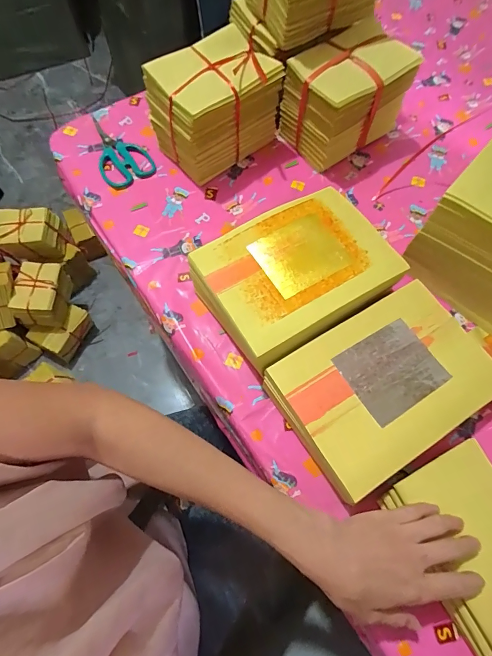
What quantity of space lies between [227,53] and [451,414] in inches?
21.91

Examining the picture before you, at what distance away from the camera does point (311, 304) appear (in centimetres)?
42.8

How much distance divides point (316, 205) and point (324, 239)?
2.17 inches

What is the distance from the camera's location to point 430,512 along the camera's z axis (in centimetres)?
34.8

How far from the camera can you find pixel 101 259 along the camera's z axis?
139.2 cm

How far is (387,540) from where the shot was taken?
0.33m

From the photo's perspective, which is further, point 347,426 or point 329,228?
point 329,228

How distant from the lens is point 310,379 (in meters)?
0.41

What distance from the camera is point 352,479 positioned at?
14.57 inches

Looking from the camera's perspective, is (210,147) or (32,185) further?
(32,185)

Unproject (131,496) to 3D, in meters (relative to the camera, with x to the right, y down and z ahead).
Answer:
(-0.147, 0.217, 0.477)

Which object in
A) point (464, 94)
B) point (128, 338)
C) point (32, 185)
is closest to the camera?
point (464, 94)

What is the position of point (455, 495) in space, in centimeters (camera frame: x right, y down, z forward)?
(22.5, 17.9, 39.5)

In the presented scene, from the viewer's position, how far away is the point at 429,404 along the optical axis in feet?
1.32

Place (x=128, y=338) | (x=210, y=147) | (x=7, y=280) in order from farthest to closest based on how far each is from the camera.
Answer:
1. (x=128, y=338)
2. (x=7, y=280)
3. (x=210, y=147)

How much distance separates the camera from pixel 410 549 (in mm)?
324

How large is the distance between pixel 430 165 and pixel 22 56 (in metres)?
2.05

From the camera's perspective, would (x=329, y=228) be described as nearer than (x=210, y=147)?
Yes

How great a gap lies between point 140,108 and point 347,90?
0.36 m

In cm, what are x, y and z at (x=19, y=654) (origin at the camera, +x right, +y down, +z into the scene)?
(-11.7, 16.9, 19.0)

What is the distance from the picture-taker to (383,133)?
628mm

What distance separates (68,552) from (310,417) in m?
0.25

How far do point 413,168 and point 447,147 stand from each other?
3.78 inches
